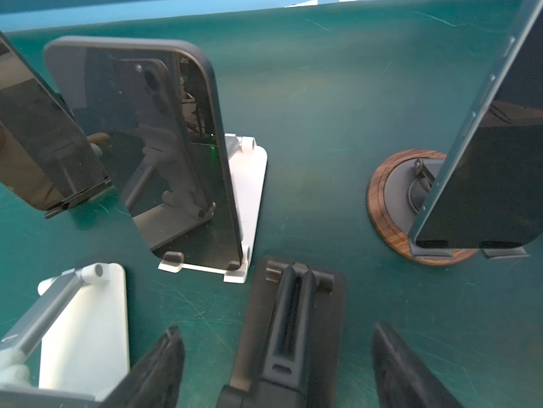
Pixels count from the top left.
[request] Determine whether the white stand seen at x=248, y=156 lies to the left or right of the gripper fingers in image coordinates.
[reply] Left
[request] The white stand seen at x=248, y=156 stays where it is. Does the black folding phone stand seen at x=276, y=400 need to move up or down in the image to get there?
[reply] Up
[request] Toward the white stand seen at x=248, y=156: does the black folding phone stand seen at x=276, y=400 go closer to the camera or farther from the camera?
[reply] Farther
